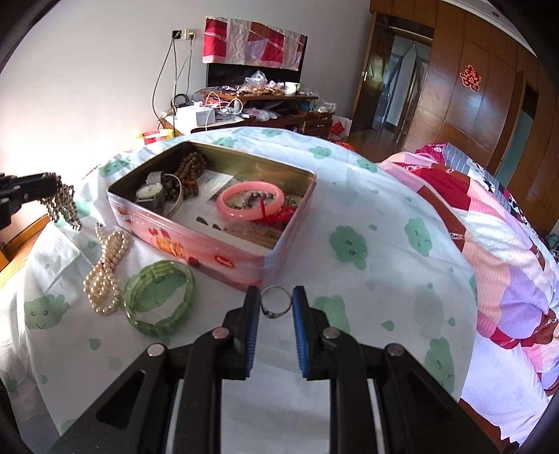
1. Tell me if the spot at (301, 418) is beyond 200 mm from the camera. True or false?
False.
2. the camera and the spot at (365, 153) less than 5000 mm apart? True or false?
True.
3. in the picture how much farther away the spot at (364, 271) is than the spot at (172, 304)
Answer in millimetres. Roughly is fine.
44 mm.
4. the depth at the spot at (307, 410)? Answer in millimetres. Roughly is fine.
107 mm.
